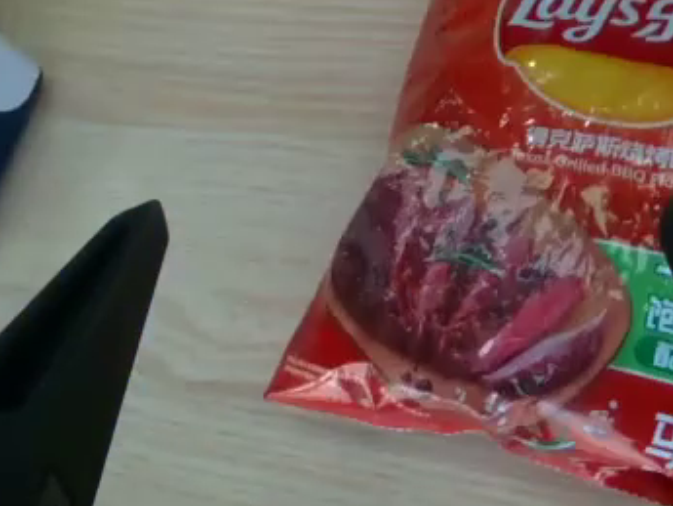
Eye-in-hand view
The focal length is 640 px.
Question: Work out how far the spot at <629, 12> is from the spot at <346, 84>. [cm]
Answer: 11.6 centimeters or so.

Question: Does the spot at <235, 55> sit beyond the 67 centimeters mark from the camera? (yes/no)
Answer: no

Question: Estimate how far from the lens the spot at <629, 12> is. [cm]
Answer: Estimated at 18.8 centimeters.

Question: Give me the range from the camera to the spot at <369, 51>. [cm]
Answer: The spot at <369, 51> sits about 27.1 centimeters away.

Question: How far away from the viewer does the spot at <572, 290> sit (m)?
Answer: That's 0.158 meters.

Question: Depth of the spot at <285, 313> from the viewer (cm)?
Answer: It's 23.8 centimeters away.

